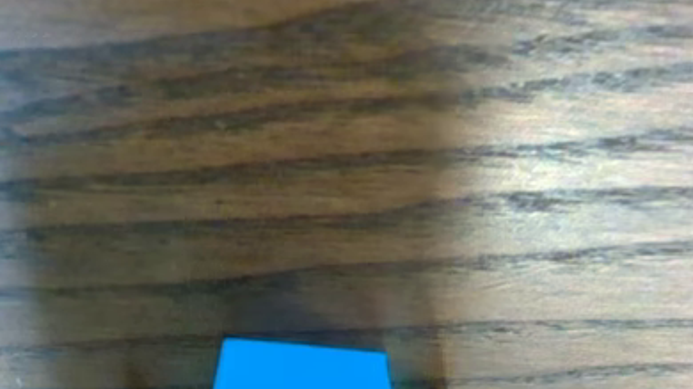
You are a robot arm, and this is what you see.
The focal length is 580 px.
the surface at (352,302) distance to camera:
8.5 centimeters
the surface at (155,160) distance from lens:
7.5 centimeters
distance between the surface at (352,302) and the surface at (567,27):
4.5 centimeters
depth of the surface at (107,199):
7.6 centimeters
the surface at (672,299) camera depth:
8.9 centimeters
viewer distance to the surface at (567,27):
7.3 centimeters
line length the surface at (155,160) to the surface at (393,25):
3.4 centimeters
